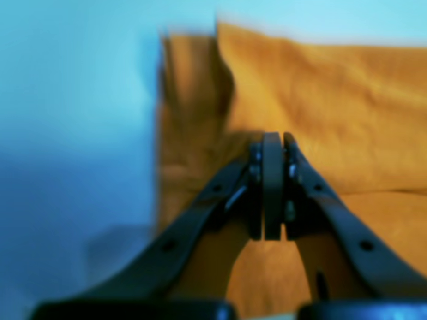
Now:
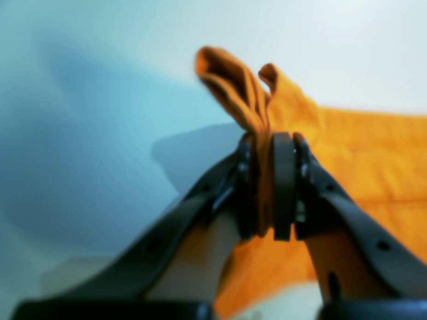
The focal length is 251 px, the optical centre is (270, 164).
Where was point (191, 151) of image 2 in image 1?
[92, 25]
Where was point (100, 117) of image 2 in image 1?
out of view
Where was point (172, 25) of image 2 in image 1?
out of view
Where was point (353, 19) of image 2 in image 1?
out of view
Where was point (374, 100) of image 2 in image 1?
out of view
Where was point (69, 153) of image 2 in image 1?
out of view
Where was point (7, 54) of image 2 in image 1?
out of view
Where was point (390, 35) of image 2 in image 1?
out of view
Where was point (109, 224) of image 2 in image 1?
out of view
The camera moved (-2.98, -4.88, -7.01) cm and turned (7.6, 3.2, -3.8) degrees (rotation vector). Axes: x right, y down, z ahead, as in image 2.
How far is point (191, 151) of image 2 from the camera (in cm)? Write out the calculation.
Match in image 1: (92, 25)
Lens distortion: small
Corrected for the turn = (92, 25) rotated by (-7.6, -3.2, 3.8) degrees = (91, 50)
Disparity in y = 50 - 151 = -101 px
Pixels from centre = 50 - 164 = -114 px
Depth = (focal length · move down - pixels from centre · move ahead) / disparity = (251 · (-4.88) - (-114) · (-7.01)) / (-101) = (-1224.88 - 799.14) / (-101) = -2024.02 / (-101) = 20.0 cm
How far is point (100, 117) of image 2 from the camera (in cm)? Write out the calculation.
Match in image 1: out of view, so can't triangulate
Estimated depth ≈ 19.3 cm
